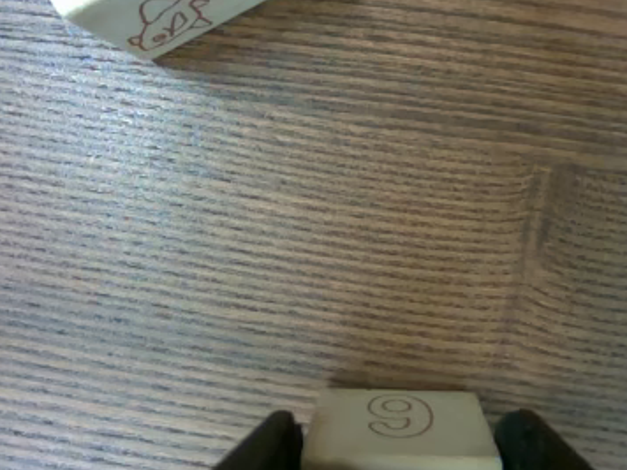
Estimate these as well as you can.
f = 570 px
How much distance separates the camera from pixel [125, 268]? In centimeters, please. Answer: 12.0 centimeters
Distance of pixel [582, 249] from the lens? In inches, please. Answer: 4.2 inches
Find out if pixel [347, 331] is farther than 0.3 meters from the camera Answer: No
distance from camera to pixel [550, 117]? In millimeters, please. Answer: 106 millimeters
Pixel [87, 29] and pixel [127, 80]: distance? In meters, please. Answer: 0.026 meters
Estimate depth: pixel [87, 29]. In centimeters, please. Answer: 9.1 centimeters
